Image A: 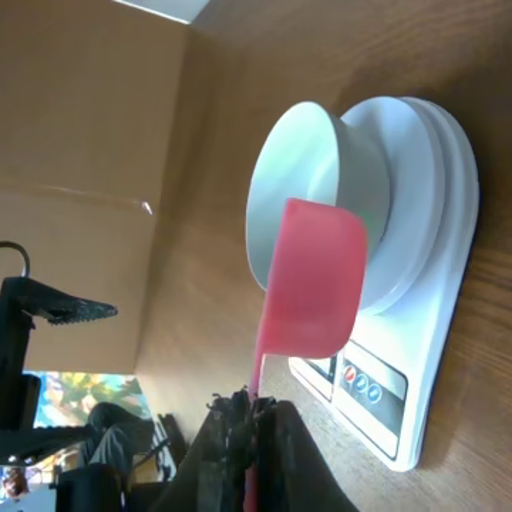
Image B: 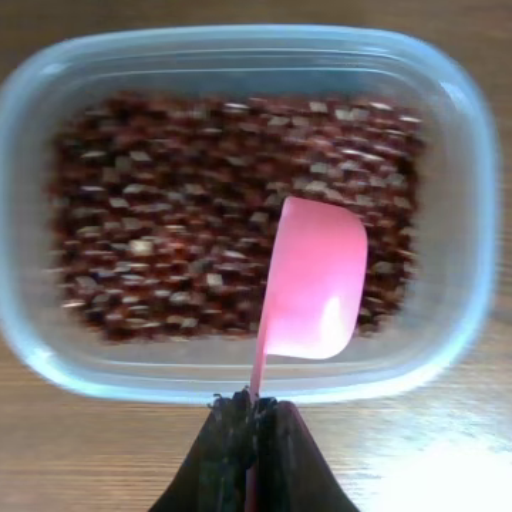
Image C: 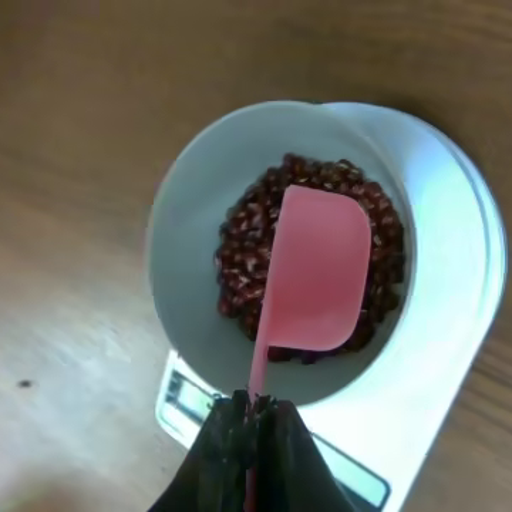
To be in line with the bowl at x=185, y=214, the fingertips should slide 1.5 inches left.
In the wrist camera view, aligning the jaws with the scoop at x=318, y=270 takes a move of 0.5 inches right and 0.8 inches up.
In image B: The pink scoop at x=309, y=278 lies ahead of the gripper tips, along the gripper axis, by 1.1 inches.
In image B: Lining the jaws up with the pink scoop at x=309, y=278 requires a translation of 0.4 inches right and 0.8 inches up.
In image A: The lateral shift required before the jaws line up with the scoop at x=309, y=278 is 0.4 inches right.
